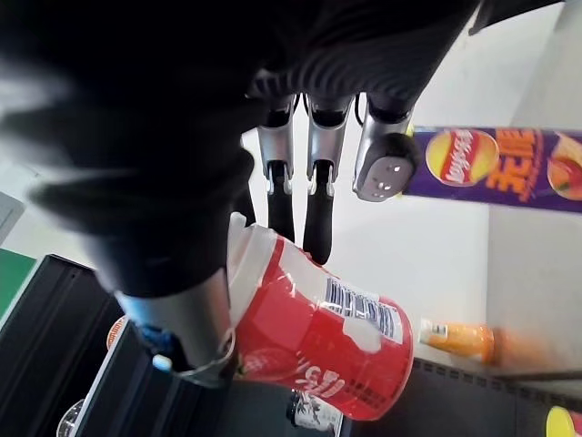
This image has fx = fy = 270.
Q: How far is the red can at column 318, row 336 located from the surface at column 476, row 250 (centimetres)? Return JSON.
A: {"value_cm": 68.5}
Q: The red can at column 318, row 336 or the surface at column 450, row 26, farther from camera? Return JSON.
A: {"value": "red can at column 318, row 336"}
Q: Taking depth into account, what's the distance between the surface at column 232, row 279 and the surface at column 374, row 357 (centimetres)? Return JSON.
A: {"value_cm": 6.5}
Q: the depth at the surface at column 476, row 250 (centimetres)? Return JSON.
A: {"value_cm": 63.3}
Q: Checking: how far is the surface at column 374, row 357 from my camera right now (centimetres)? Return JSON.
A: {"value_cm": 10.9}
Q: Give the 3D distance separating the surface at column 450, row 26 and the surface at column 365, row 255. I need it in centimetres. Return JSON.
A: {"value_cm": 75.1}
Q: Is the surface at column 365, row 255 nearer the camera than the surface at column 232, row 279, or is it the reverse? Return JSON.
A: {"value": "surface at column 232, row 279"}
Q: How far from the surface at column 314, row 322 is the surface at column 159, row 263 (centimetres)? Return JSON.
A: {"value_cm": 6.1}
